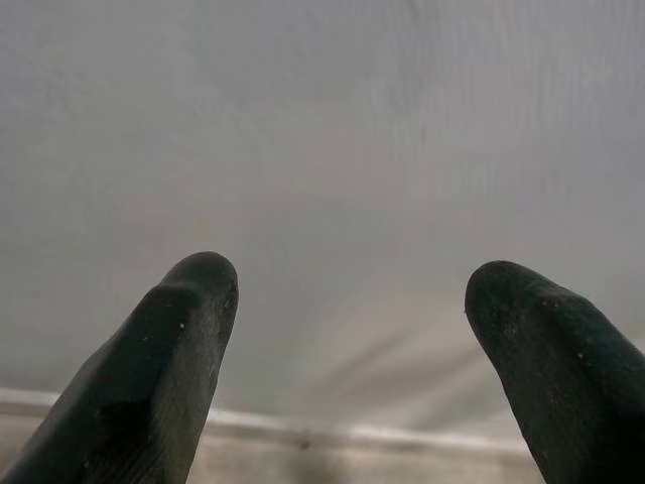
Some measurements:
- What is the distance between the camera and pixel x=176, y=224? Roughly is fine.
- around 269 millimetres
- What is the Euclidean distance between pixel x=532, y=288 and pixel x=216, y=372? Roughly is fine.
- around 68 millimetres
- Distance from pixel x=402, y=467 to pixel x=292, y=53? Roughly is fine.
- around 793 millimetres
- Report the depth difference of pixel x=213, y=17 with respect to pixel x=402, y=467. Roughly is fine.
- around -604 millimetres
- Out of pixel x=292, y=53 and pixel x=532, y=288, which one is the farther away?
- pixel x=292, y=53
